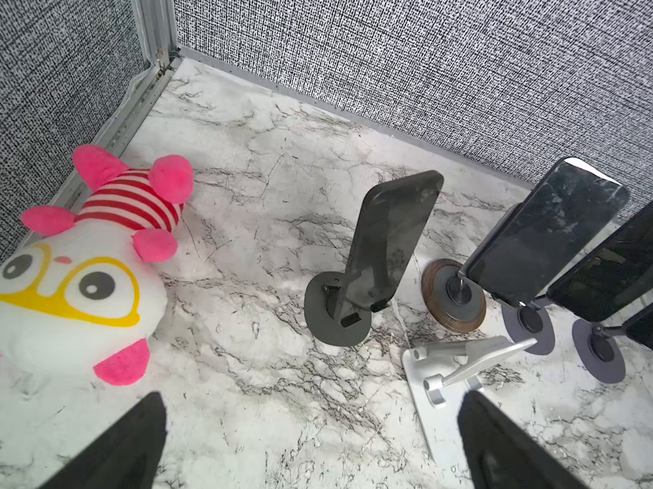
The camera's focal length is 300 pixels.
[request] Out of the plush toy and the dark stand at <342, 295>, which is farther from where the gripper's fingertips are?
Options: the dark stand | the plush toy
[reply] the plush toy
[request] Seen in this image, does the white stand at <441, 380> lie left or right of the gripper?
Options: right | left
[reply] right
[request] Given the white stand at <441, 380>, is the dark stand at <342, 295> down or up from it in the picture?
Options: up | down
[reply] up
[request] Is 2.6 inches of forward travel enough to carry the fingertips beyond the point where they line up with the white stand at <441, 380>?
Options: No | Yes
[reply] No
